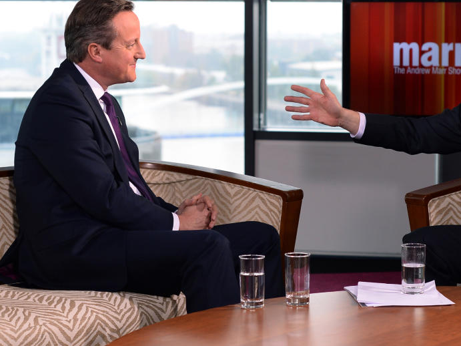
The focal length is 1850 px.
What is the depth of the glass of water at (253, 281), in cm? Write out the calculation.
Opposite edges: (252, 254), (252, 308)
Real span ≈ 12.8 cm
Span in the image = 308 − 254 = 54 px
Distance from the camera = focal length × real span / span in the image = 1850 × 12.8 / 54 = 438.5 cm
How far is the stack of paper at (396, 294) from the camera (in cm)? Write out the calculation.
Opposite edges: (345, 287), (453, 303)
Real span ≈ 26.7 cm
Span in the image = √((453 − 345)² + (303 − 287)²) = 109 px
Distance from the camera = focal length × real span / span in the image = 1850 × 26.7 / 109 = 453.2 cm
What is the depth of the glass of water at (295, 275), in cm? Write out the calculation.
Opposite edges: (296, 252), (298, 306)
Real span ≈ 12.9 cm
Span in the image = √((298 − 296)² + (306 − 252)²) = 54 px
Distance from the camera = focal length × real span / span in the image = 1850 × 12.9 / 54 = 441.9 cm
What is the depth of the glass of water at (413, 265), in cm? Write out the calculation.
Opposite edges: (413, 243), (413, 294)
Real span ≈ 12.5 cm
Span in the image = 294 − 243 = 51 px
Distance from the camera = focal length × real span / span in the image = 1850 × 12.5 / 51 = 453.4 cm
